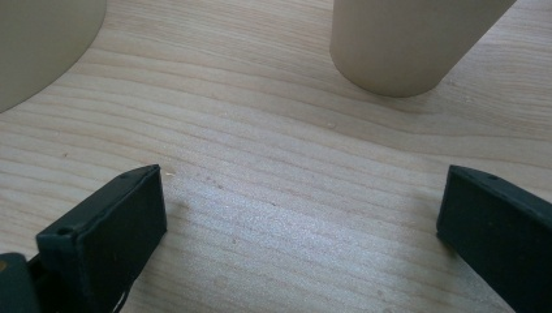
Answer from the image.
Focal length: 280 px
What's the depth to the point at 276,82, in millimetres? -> 127
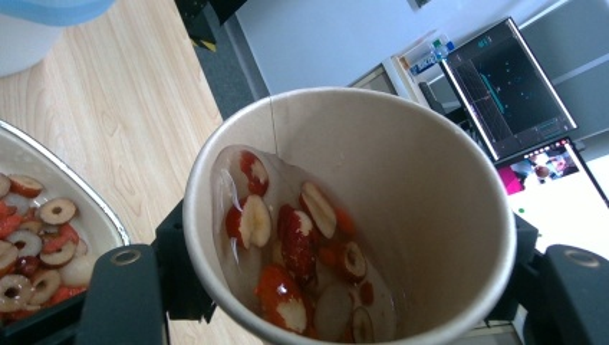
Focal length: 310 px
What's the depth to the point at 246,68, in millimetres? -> 1752
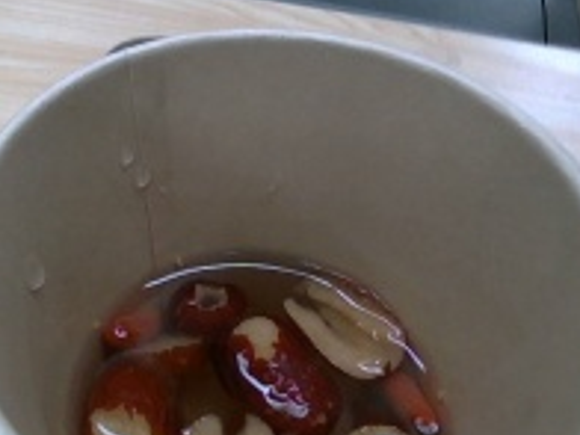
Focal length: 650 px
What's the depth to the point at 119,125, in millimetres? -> 94
